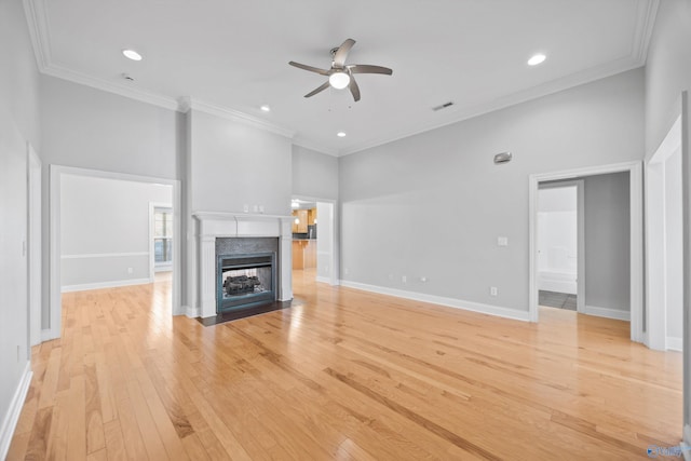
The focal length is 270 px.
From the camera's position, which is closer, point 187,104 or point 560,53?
point 560,53

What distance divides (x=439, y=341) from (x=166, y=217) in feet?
29.1

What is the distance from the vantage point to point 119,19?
102 inches

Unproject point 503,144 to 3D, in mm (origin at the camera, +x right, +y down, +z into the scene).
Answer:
(2423, -1323, 4191)

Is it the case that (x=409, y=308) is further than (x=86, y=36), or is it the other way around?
(x=409, y=308)

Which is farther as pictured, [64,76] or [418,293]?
[418,293]

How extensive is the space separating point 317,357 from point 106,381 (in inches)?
71.5

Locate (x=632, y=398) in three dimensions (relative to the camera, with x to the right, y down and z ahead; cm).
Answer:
(220, 129, 210)

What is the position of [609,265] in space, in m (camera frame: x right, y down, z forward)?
(3.94, 0.52, 4.09)

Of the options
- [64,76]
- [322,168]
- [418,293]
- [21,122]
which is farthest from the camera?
[322,168]

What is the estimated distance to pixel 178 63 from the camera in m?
3.23

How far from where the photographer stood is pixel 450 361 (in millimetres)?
2723

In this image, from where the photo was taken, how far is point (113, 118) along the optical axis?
373cm

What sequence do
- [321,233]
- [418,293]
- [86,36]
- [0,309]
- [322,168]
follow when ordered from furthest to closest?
[321,233]
[322,168]
[418,293]
[86,36]
[0,309]

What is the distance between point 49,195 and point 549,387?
5591 millimetres

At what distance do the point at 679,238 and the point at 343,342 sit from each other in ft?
12.5

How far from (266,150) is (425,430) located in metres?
4.67

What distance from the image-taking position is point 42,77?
3.28 metres

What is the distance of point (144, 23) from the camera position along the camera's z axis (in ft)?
8.59

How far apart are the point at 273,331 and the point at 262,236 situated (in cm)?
194

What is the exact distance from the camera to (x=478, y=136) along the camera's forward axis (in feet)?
14.6

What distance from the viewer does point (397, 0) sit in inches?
93.0

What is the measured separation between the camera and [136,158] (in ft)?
12.8
